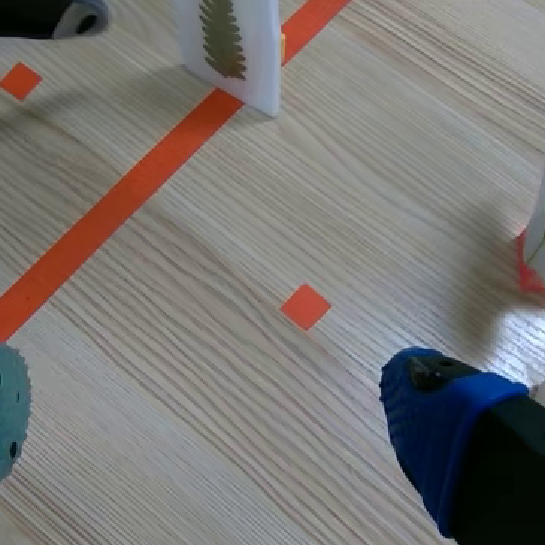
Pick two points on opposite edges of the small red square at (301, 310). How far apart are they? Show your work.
Actual span ≈ 2.1 cm
Opposite edges: (293, 321), (317, 293)
Span in the image = √((317 − 293)² + (321 − 293)²) = 37 px
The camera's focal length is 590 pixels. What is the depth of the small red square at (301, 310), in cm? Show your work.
Distance = focal length × actual span / span in the image = 590 × 2.1 / 37 = 33.5 cm
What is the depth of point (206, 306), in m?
0.314
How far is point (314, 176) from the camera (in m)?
0.336
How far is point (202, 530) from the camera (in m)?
0.283
